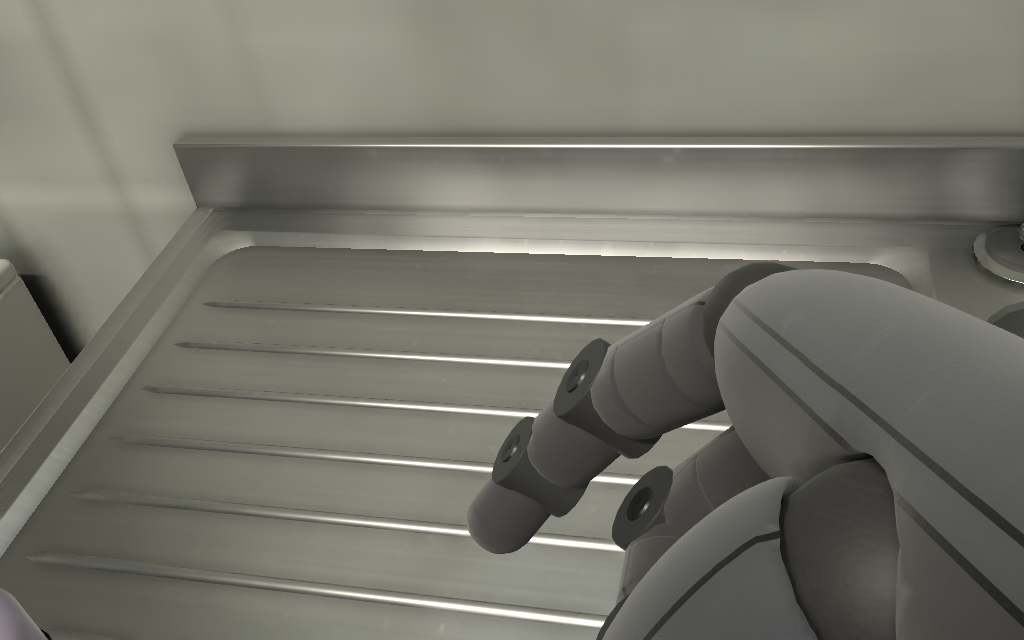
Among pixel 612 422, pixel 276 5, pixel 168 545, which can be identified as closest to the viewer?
pixel 612 422

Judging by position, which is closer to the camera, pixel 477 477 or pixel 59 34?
pixel 477 477

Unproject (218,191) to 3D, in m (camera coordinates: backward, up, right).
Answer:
(-0.769, 0.107, -0.243)

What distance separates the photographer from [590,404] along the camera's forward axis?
17.0 centimetres

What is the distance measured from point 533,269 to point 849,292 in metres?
0.567

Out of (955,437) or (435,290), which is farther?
(435,290)

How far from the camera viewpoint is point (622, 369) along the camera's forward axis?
6.26 inches

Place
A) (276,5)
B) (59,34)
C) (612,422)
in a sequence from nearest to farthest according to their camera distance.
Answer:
(612,422) < (276,5) < (59,34)

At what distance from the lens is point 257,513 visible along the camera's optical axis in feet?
1.728

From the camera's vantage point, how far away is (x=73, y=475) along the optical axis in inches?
22.39

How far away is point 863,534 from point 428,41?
62.5 centimetres

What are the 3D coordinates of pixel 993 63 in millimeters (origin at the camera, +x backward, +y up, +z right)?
(-591, 164, 307)

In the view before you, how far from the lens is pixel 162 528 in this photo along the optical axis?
528mm

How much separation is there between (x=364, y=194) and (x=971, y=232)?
44.9 centimetres

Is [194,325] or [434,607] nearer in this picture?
[434,607]

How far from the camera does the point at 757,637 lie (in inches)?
3.19

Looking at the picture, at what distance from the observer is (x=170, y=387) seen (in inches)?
24.29

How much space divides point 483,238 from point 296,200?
169 mm

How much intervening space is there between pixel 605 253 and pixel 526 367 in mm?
129

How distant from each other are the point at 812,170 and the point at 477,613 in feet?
1.268

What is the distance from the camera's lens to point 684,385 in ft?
0.480

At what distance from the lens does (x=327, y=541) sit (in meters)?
0.508

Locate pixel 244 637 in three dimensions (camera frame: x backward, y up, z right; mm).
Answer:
(-468, -160, -135)
